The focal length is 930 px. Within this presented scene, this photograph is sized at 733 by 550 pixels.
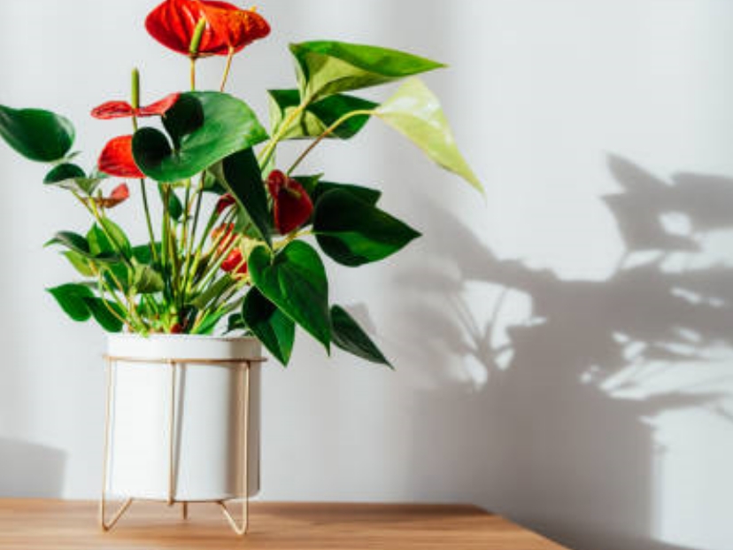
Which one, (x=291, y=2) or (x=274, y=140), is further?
(x=291, y=2)

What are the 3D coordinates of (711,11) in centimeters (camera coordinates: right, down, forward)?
(47, -36, 126)

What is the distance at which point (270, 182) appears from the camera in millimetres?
832

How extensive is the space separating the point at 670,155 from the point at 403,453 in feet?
1.76

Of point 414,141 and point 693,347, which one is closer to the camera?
point 414,141

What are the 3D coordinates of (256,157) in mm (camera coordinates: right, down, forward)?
(-108, -115, 902)

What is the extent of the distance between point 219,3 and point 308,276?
0.84 ft

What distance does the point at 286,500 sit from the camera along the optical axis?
3.88 ft

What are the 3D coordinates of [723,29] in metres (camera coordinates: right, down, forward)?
(0.49, -0.33, 1.27)

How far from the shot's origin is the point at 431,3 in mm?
1234

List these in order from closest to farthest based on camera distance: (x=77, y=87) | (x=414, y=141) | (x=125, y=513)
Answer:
(x=414, y=141) < (x=125, y=513) < (x=77, y=87)

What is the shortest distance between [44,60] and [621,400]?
872mm

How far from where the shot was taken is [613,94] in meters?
1.25

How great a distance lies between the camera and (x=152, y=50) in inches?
47.1

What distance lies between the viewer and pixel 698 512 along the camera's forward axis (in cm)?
123

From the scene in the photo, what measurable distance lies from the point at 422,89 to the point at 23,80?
2.15 feet

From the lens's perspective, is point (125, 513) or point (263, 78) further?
point (263, 78)

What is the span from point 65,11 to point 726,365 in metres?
0.99

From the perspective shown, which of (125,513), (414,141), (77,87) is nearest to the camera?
(414,141)

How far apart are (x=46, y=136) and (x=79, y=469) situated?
0.49 metres

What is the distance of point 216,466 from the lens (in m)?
0.88

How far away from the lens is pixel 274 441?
1.19m

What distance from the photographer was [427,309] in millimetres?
1215
